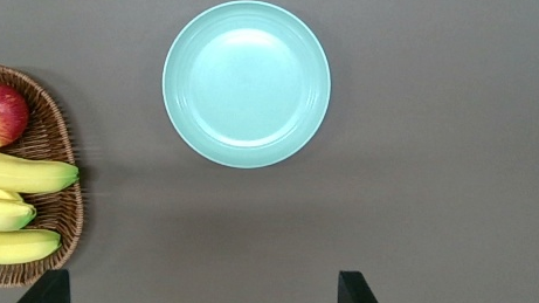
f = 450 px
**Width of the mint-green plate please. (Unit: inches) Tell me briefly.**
The width of the mint-green plate is 7.8 in.

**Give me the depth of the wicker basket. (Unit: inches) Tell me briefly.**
Measured from the camera, the wicker basket is 21.6 in away.

